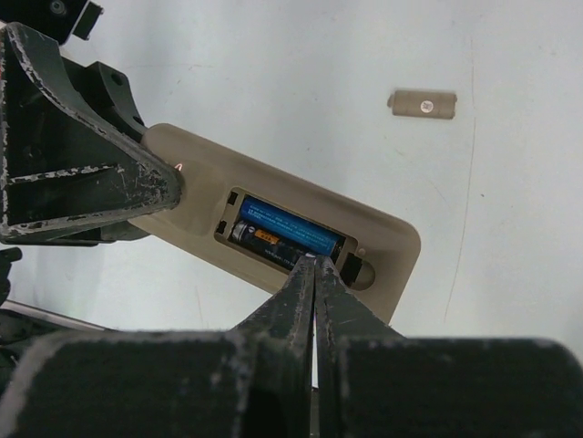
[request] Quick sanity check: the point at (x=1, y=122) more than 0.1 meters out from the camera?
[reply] Yep
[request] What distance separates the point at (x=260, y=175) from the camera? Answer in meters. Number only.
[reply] 0.164
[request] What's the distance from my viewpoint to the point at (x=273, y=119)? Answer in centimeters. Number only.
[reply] 40.5
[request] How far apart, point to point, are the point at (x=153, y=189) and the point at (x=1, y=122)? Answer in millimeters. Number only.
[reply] 81
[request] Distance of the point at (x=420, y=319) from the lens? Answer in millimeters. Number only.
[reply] 363
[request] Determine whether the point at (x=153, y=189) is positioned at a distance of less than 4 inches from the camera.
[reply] Nope
